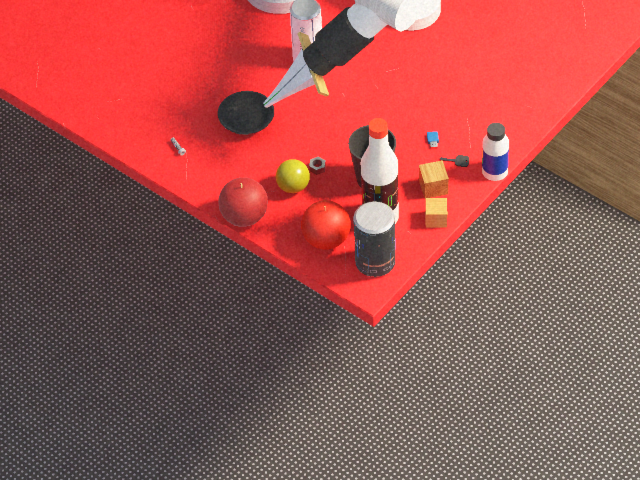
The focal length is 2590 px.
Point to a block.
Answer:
[436, 212]

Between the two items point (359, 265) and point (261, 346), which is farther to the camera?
point (261, 346)

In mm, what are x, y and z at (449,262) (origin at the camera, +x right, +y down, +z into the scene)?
(261, 45, 5220)

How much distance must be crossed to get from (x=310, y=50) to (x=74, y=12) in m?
0.564

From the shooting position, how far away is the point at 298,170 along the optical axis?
14.096 feet

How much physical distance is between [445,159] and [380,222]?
0.919ft

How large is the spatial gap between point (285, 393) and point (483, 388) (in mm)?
385

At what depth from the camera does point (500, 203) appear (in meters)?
5.310

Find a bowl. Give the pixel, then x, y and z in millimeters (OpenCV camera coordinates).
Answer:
(245, 112), at (-128, -219, 4444)

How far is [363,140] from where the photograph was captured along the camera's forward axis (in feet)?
14.159

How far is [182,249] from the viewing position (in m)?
5.265

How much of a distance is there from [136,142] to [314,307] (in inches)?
33.82

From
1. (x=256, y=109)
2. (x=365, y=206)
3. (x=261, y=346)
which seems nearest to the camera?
(x=365, y=206)

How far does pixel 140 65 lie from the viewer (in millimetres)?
4525

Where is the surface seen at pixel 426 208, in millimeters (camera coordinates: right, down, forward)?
(175, -52, 4260)

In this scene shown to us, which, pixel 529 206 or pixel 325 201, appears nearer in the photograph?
pixel 325 201

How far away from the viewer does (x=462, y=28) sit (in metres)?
4.553

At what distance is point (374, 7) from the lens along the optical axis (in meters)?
4.162

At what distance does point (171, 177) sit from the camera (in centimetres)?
436.6
